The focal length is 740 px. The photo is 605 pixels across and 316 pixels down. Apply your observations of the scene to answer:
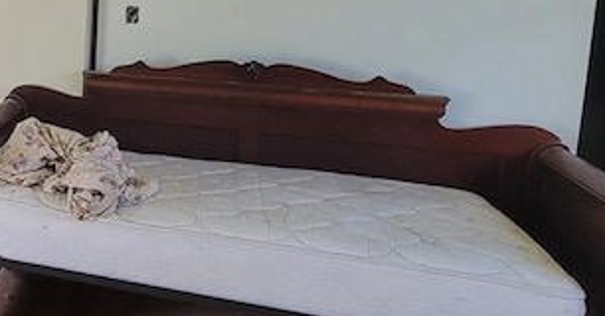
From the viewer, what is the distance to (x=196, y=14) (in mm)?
3228

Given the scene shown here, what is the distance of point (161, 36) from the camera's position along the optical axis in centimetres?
326

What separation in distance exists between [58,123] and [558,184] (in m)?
2.02

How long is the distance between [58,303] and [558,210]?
74.3 inches

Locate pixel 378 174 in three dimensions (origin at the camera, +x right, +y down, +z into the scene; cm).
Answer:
(30, 7, 315)

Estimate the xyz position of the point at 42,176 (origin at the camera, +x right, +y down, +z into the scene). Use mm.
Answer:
(-902, 68, 2487)

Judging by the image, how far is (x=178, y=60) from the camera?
3.26 meters

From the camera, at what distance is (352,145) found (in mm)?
3139

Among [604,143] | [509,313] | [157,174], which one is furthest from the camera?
[604,143]

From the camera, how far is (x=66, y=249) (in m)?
2.37

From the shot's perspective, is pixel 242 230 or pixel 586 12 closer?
pixel 242 230

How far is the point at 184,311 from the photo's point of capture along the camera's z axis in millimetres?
2966

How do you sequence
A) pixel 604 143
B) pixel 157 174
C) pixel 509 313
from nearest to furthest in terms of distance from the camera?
pixel 509 313 < pixel 157 174 < pixel 604 143

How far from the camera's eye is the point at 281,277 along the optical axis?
2326 mm

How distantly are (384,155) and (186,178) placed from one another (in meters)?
0.84

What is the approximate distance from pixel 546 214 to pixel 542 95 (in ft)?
2.08

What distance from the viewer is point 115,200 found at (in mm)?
2391

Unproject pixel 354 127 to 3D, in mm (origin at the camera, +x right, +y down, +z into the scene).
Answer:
(204, -127, 3113)

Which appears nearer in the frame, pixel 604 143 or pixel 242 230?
pixel 242 230

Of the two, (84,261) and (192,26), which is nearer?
(84,261)

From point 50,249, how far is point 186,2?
134 cm

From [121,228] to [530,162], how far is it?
63.4 inches

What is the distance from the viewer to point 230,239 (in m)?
2.33
